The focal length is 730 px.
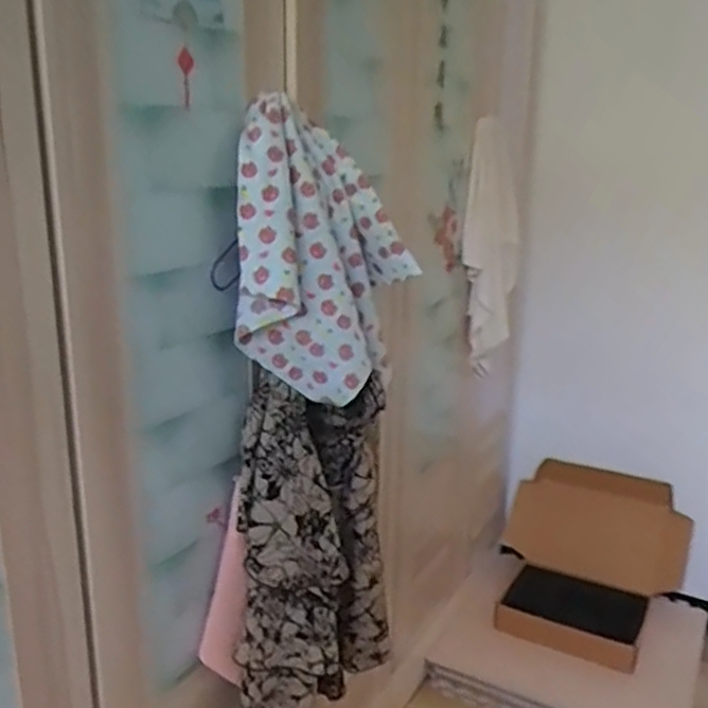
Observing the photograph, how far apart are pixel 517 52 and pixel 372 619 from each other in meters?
1.420

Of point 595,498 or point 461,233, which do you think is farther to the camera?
point 595,498

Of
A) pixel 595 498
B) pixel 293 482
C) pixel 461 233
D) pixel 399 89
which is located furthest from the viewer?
pixel 595 498

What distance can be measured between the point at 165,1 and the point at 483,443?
4.911ft

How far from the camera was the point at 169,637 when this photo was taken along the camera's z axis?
1000mm

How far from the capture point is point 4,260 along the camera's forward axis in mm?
669

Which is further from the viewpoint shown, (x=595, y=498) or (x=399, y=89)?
(x=595, y=498)

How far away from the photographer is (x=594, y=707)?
1.793m

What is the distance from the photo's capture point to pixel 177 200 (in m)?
0.868

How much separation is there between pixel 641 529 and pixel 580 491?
19.7cm

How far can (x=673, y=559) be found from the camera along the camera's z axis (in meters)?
2.068

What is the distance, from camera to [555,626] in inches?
76.90

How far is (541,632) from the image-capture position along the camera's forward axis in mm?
1949

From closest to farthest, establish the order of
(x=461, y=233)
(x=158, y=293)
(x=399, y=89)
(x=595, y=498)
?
(x=158, y=293) < (x=399, y=89) < (x=461, y=233) < (x=595, y=498)

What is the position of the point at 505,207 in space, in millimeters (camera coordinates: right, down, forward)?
(354, -344, 1722)

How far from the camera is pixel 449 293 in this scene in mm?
1667

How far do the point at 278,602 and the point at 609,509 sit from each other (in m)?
1.407

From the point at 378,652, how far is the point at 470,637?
0.810 meters

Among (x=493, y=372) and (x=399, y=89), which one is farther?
(x=493, y=372)

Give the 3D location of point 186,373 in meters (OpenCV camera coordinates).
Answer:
(-0.215, 0.025, 0.940)

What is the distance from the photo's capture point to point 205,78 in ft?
2.904

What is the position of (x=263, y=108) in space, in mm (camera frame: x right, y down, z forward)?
(-117, -318, 950)

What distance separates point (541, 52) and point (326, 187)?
1.299m
